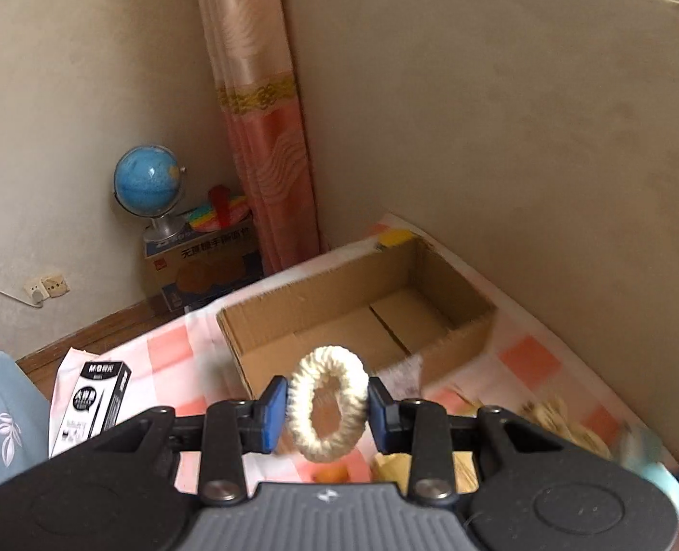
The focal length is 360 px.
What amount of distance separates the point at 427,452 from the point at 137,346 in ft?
1.381

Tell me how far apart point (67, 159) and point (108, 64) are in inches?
12.35

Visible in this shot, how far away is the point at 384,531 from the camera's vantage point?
47mm

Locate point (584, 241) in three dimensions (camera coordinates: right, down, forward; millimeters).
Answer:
(234, -36, 285)

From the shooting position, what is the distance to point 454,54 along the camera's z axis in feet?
1.098

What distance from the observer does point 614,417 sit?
0.255 meters

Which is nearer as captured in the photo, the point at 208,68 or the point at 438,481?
the point at 438,481

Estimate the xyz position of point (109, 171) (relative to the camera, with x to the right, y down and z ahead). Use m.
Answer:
(-0.707, -0.338, 0.919)

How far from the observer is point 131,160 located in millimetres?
808

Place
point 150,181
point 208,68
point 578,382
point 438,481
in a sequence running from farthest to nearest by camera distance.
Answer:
point 208,68
point 150,181
point 578,382
point 438,481

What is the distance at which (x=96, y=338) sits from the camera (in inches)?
44.63

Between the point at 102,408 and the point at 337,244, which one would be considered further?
the point at 337,244

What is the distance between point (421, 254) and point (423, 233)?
0.146 meters

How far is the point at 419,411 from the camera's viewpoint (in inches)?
3.84

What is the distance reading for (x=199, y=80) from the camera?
924 mm

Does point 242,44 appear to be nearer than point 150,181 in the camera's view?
Yes

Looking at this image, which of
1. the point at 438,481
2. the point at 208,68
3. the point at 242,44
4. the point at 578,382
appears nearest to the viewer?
the point at 438,481

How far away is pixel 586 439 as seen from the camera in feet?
0.726

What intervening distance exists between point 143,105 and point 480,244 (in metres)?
1.001

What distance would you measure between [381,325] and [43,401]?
82.8cm

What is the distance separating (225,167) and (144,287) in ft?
1.696

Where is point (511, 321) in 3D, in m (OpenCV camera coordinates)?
(0.195, 0.049, 0.371)

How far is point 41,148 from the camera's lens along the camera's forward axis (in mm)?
752
